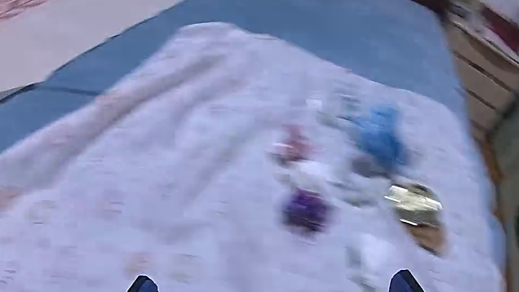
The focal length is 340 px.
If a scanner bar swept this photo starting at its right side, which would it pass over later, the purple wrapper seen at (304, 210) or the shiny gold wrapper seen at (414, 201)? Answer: the purple wrapper
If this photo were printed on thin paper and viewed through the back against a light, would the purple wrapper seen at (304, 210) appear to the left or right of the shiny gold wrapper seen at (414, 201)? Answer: right
